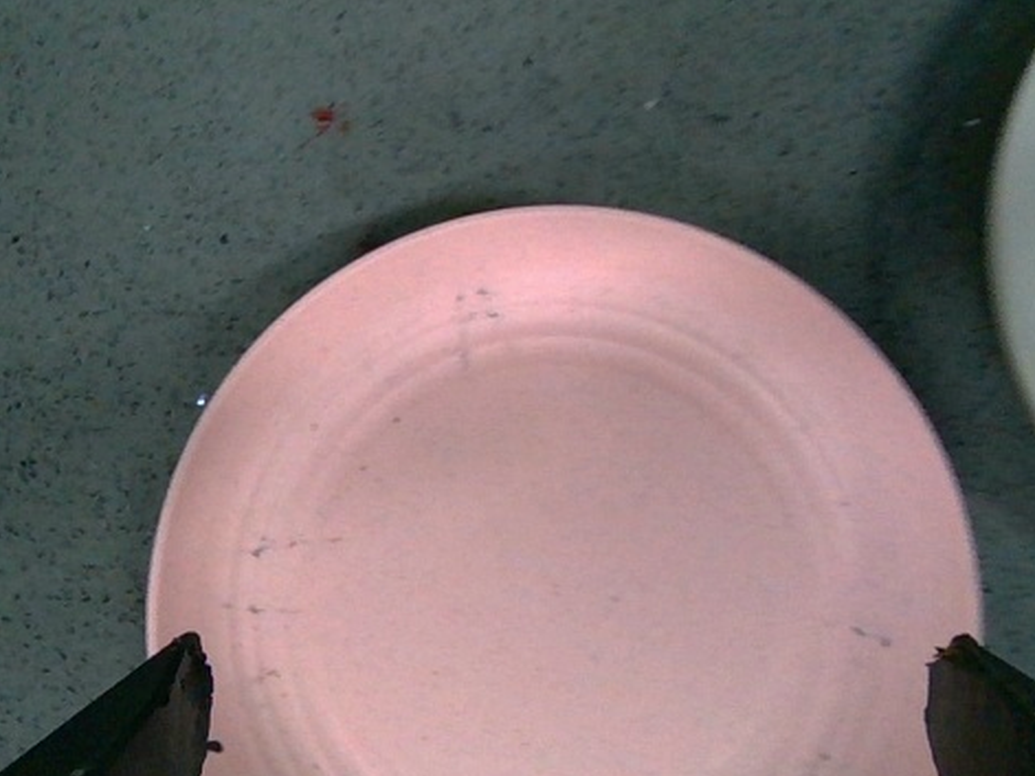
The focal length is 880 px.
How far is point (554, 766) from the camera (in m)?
0.25
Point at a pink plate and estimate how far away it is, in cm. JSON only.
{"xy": [565, 552], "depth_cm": 25.9}
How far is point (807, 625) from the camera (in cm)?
25.5
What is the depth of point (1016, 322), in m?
0.25
